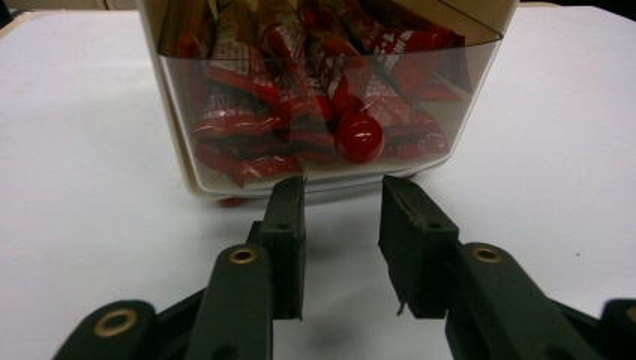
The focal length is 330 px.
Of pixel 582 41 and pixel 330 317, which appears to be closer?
pixel 330 317

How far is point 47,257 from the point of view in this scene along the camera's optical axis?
13.6 centimetres

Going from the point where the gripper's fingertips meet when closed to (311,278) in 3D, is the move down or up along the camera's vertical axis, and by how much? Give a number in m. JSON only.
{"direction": "down", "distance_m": 0.033}

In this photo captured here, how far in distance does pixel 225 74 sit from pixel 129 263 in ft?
0.293

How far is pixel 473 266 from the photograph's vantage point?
66 mm

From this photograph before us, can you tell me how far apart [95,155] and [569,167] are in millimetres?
279

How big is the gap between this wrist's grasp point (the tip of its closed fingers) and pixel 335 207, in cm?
5.1

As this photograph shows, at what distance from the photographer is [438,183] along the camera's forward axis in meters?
0.180

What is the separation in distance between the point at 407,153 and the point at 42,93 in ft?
0.834

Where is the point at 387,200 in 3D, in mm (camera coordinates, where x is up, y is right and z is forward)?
(-6, 21, 98)

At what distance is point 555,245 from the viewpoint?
6.00 inches

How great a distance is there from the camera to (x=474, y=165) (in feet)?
0.631

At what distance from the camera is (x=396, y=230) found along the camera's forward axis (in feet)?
0.295

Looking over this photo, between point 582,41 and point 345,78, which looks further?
point 582,41

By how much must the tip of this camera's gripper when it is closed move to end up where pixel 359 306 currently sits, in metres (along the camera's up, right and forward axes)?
(-0.042, 0.006, 0.013)

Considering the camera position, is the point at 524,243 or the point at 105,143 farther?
the point at 105,143

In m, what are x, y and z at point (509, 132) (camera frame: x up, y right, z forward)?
(0.032, 0.130, 0.220)

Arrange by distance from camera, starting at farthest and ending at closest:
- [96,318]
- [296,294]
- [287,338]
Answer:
[287,338], [296,294], [96,318]

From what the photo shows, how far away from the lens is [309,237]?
5.88 inches

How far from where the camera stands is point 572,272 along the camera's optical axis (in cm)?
14.2

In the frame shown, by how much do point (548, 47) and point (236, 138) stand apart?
1.210 feet

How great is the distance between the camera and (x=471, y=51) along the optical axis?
123 millimetres

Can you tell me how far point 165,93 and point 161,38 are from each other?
0.017m

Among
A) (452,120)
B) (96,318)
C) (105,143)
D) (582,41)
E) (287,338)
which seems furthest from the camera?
(582,41)

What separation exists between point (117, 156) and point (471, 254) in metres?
0.188

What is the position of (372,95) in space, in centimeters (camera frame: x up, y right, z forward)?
(3.2, 2.1, 12.3)

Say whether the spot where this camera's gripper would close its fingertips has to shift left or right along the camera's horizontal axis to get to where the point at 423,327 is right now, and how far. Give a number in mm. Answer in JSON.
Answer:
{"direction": "right", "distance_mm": 30}
